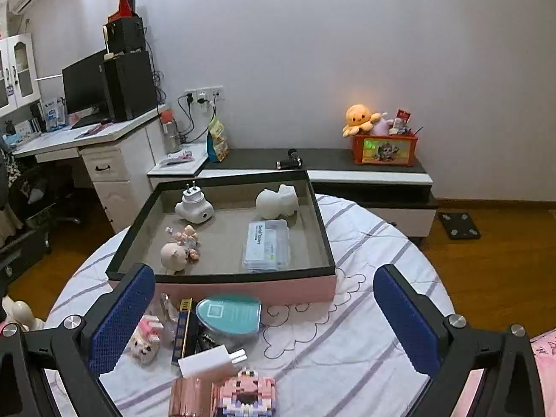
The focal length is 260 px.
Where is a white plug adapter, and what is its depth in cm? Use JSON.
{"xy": [193, 207], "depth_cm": 43.0}
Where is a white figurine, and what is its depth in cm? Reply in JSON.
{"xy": [276, 202], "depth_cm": 41.2}
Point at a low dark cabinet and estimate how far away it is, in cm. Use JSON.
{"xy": [352, 165], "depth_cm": 126.0}
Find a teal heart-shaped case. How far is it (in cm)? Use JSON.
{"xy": [228, 315], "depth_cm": 25.2}
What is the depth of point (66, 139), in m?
1.221
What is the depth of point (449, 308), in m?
0.239
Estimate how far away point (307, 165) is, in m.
1.297
